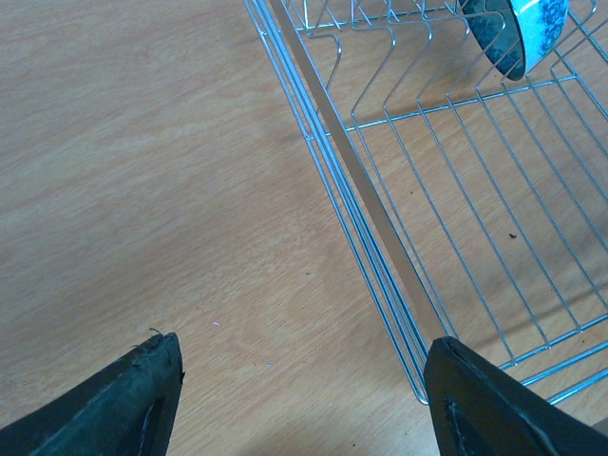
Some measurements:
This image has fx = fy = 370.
Where would the dish rack at [463, 173] land, top or bottom, once the image is given a quarter-turn counterclockwise? -> top
If the gripper is at the image centre, which way, left or right, must it move in the image to get away from the blue-and-white bowl at [535, 23]? -> left
